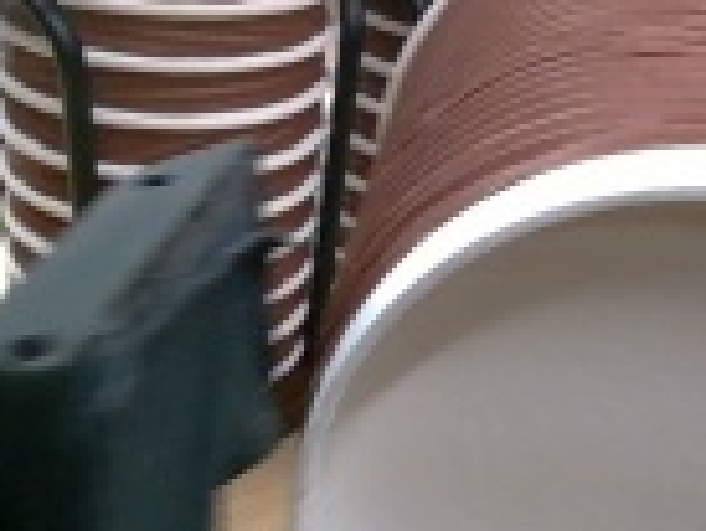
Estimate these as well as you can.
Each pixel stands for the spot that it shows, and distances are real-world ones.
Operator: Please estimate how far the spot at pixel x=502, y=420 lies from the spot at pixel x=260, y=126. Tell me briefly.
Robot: It comes to 0.217m.
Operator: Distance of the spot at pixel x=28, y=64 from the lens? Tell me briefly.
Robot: Its depth is about 0.291m.
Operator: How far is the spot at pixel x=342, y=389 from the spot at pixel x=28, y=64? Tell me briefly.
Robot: It comes to 0.216m.
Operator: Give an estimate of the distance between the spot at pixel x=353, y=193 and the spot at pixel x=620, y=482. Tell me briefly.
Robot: Roughly 0.272m.
